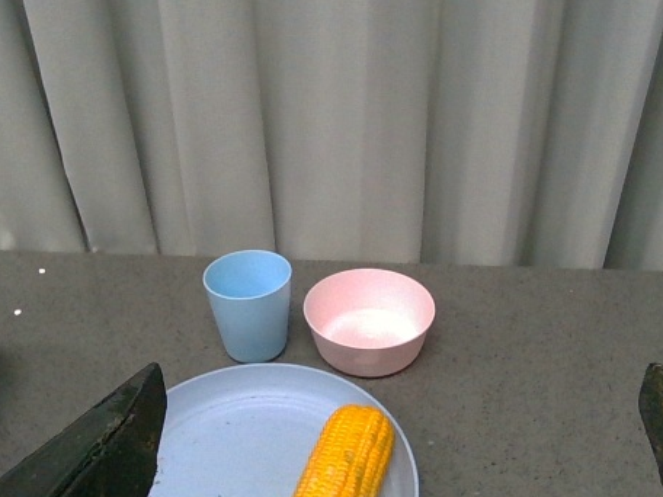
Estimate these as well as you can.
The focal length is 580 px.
Let me know the depth of the corn at (332, 496). No need to be exact.
roughly 14 inches

If I'm looking through this camera, how far away is the spot at (513, 214)? No need to be exact.
roughly 25 inches

How far back from the lens is the pink bowl at (370, 318)? No need to be exact.
roughly 23 inches

Please report the distance between the lens and the pale blue plate at (213, 474). No need to be exact.
roughly 17 inches

